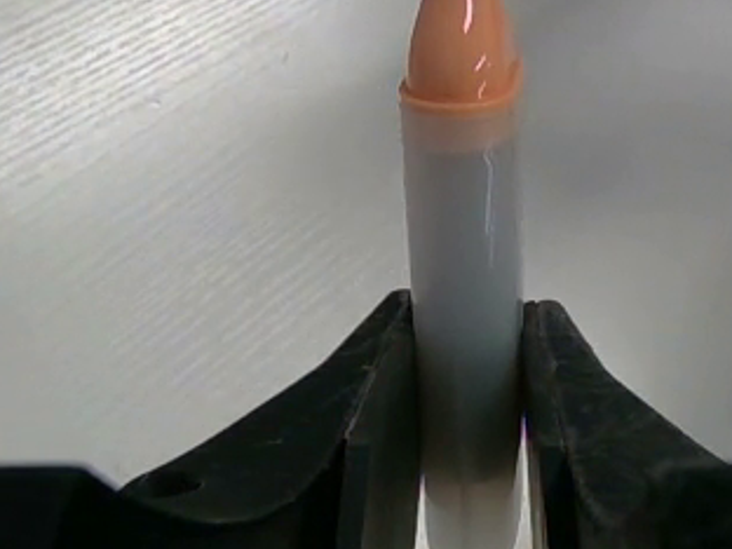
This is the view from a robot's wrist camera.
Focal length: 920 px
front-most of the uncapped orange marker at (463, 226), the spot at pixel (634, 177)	The uncapped orange marker at (463, 226).
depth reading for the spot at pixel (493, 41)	4.1 inches.
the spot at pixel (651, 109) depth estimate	15.8 inches.
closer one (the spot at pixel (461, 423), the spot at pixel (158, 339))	The spot at pixel (461, 423).
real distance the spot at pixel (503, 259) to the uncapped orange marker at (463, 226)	0.3 inches.
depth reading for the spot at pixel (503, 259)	4.6 inches.
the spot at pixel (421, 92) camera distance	4.2 inches.
